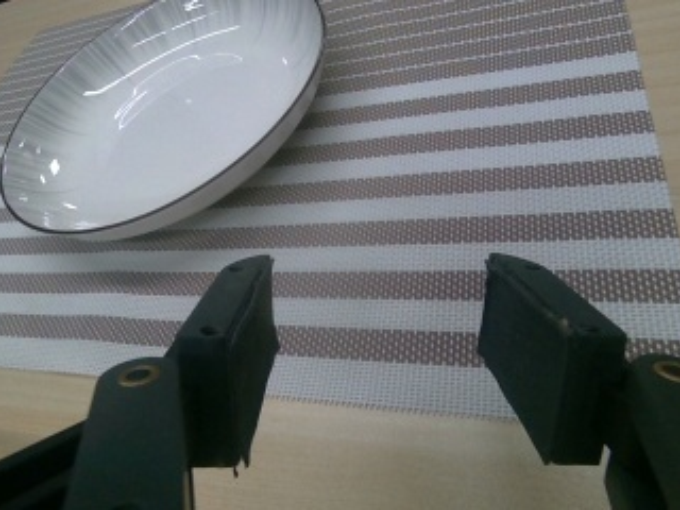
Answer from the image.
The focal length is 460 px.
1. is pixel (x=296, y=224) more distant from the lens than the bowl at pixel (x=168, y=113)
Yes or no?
No
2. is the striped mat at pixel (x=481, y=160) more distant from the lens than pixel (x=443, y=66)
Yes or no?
No
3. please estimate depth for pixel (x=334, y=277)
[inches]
About 7.0 inches.
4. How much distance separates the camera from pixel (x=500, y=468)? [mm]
128 millimeters, roughly.
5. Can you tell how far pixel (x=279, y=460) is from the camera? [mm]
About 148 millimeters.
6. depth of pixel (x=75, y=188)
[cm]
24.8 centimeters, roughly.
